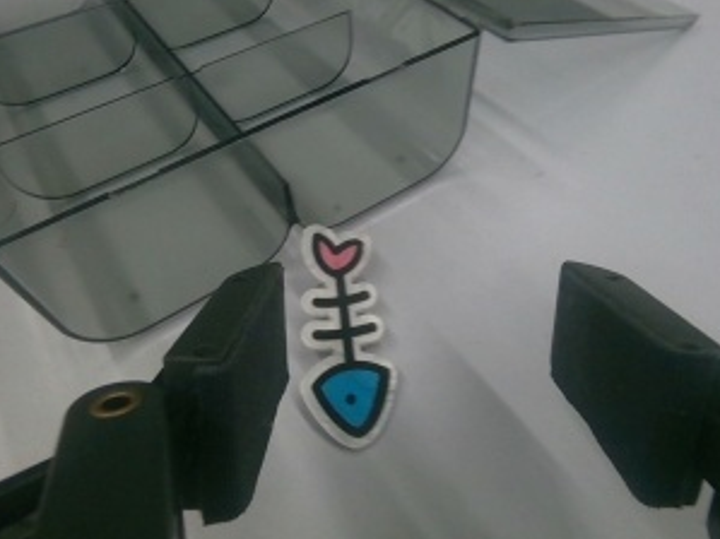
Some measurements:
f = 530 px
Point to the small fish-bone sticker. (343, 340)
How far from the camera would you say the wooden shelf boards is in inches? I can't tell, because I don't see any wooden shelf boards.
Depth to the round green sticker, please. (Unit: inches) I don't see a round green sticker.
